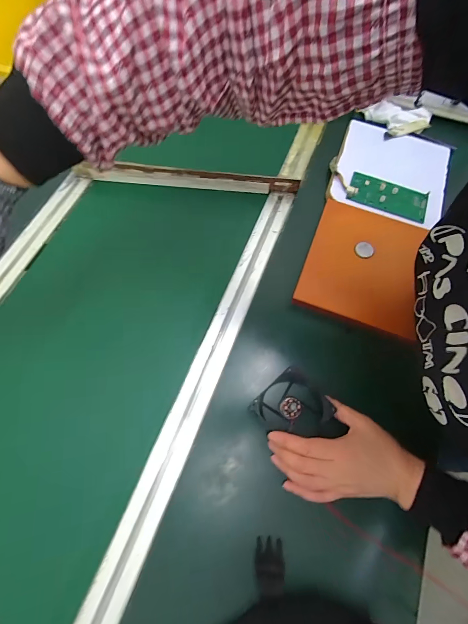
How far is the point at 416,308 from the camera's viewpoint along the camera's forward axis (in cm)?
31.6

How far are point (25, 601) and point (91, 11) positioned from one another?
1.781ft

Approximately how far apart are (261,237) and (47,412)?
17.08 inches

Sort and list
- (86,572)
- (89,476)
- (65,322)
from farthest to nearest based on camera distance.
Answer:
1. (65,322)
2. (89,476)
3. (86,572)

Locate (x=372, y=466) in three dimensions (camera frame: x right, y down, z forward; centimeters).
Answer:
(15.4, 17.1, 33.8)

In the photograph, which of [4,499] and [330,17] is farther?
[4,499]

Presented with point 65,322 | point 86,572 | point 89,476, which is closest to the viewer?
point 86,572

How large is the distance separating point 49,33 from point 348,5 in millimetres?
178

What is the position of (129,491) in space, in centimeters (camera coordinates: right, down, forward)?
(-15.0, 25.8, 43.7)

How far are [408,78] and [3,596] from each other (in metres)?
0.597

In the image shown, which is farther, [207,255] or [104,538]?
[207,255]

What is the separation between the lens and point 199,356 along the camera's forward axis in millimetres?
432

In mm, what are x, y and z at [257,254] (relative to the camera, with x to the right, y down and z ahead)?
(38, -93, 493)

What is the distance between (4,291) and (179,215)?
11.64 inches

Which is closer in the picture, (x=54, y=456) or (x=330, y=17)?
(x=330, y=17)

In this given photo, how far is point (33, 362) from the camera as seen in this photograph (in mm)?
472

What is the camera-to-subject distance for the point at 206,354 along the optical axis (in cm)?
43.4

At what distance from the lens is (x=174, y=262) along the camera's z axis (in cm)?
53.4

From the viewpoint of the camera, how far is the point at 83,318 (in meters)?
0.508

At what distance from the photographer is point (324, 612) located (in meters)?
0.317

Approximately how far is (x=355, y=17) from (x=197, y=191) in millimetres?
405

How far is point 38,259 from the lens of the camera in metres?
0.472

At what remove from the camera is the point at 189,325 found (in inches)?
22.28
